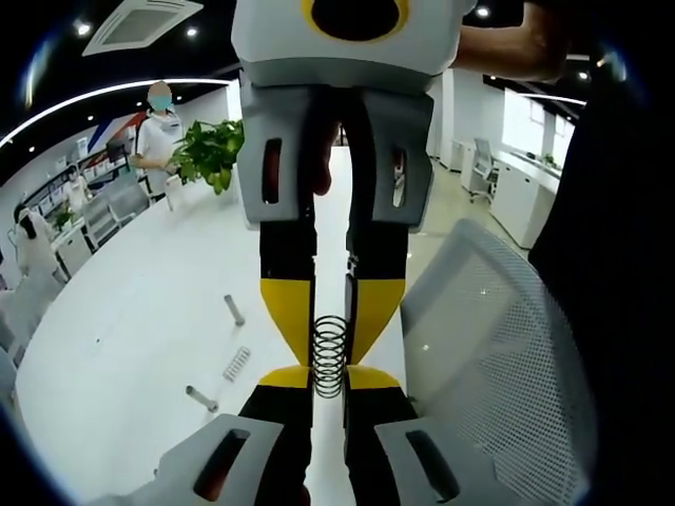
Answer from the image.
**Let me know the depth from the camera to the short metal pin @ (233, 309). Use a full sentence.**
The short metal pin @ (233, 309) sits 297 mm from the camera.

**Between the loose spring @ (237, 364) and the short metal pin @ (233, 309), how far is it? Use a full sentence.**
The estimated distance from the loose spring @ (237, 364) to the short metal pin @ (233, 309) is 80 mm.

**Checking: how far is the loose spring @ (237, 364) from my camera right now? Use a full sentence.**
The photo places the loose spring @ (237, 364) at a depth of 258 mm.

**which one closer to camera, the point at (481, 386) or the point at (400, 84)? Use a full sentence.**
Of the two, the point at (481, 386) and the point at (400, 84), the one nearest the camera is the point at (400, 84).

